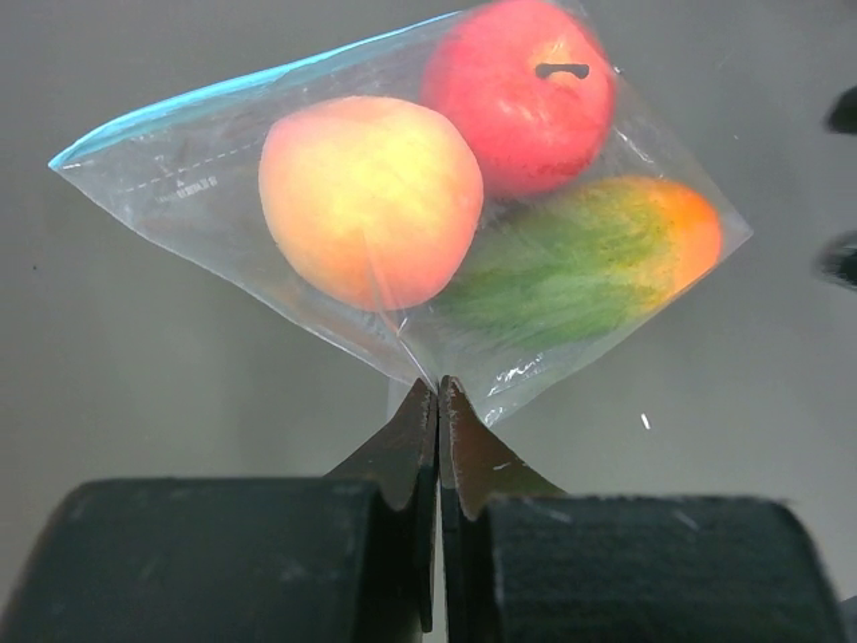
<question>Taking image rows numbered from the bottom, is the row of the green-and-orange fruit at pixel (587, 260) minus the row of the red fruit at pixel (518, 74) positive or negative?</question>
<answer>Negative.</answer>
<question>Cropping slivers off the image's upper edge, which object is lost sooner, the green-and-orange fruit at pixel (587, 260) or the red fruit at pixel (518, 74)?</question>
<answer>The red fruit.</answer>
